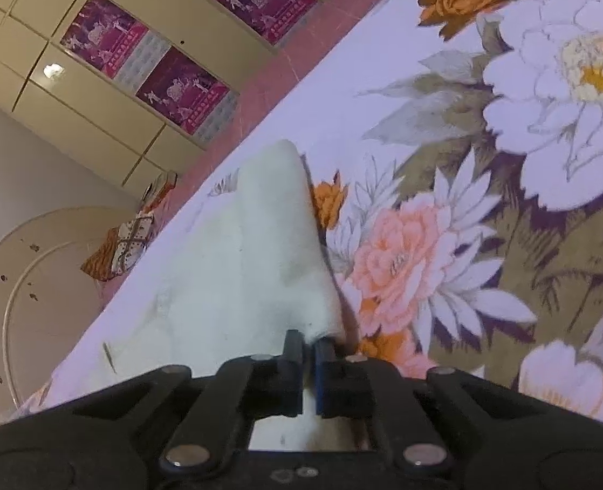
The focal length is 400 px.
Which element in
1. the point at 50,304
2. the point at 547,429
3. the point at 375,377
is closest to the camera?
the point at 547,429

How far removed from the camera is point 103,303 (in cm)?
168.8

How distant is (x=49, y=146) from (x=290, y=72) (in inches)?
71.82

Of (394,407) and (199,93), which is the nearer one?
(394,407)

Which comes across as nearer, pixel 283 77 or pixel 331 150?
pixel 331 150

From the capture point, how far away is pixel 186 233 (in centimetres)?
37.2

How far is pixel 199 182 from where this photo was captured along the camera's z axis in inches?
69.67

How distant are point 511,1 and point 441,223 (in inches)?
5.86

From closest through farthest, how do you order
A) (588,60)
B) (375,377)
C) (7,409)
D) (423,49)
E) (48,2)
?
(375,377) → (588,60) → (423,49) → (7,409) → (48,2)

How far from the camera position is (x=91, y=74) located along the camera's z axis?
207.4 cm

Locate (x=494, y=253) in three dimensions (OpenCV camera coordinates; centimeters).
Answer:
(6.5, 0.3, 12.5)

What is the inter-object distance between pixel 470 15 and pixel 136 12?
2.379 m

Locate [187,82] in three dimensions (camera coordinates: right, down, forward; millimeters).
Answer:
(-701, -1000, 2254)

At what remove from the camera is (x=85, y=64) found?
2.030 m

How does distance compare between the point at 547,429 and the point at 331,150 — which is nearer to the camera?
the point at 547,429

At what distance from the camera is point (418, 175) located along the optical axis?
17.3cm

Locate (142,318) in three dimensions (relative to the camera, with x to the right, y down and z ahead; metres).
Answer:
(-0.150, 0.069, 0.351)

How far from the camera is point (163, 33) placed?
80.53 inches

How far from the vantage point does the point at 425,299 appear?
0.138 meters

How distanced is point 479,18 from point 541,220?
0.492 feet

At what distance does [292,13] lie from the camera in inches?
83.70

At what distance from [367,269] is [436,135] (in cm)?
7.2

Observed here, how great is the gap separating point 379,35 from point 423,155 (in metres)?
0.166
